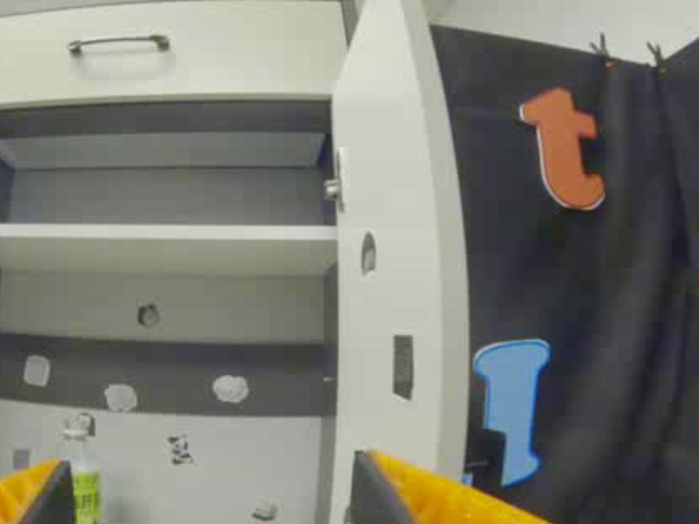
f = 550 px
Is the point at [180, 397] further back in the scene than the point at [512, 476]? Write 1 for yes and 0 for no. 0
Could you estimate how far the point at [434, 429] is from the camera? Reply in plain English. The camera sees the point at [434, 429] at a depth of 252 millimeters.
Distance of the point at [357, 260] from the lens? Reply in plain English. In this image, the depth of the point at [357, 260] is roughly 454 millimeters.
